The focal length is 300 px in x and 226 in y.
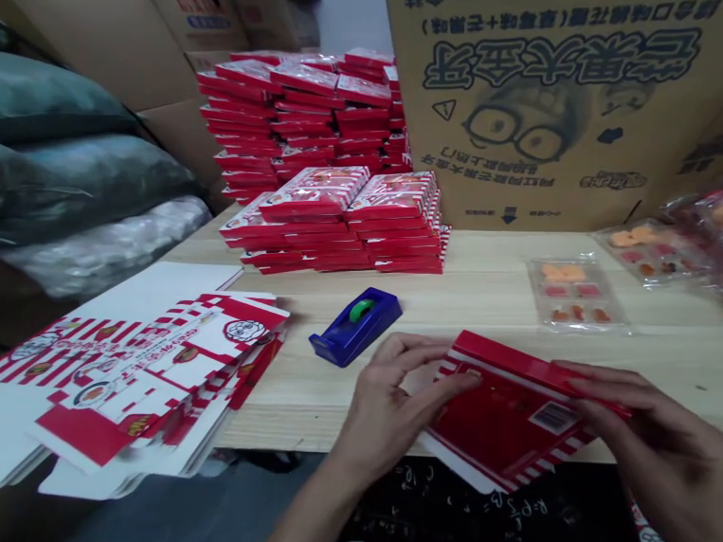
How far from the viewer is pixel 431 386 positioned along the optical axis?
0.770 feet

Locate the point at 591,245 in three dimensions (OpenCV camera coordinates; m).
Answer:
(0.501, -0.075, 0.559)

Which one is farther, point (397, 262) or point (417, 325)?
point (397, 262)

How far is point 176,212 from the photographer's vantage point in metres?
1.15

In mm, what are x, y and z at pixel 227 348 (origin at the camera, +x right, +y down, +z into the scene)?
(-176, 143, 477)

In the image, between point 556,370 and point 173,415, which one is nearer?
point 556,370

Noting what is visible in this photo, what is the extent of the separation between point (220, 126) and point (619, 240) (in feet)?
3.19

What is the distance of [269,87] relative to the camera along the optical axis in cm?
71.4

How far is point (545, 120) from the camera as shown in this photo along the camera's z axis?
0.43 meters

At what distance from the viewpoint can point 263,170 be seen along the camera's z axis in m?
0.85

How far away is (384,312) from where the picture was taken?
1.598ft

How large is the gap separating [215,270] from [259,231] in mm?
227

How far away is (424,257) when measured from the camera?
21.94 inches

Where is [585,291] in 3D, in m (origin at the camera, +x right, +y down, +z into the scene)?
(0.394, 0.050, 0.454)

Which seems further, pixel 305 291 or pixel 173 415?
pixel 305 291

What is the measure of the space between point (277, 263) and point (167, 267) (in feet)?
1.02

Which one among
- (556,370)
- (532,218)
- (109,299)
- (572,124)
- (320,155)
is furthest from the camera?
(320,155)

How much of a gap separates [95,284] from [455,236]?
39.81 inches

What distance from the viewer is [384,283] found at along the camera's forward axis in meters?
0.62

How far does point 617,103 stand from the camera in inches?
14.64

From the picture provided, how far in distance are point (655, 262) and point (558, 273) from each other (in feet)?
0.66

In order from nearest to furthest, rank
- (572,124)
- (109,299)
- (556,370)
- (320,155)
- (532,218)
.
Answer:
1. (556,370)
2. (572,124)
3. (532,218)
4. (109,299)
5. (320,155)

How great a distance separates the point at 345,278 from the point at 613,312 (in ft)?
1.67
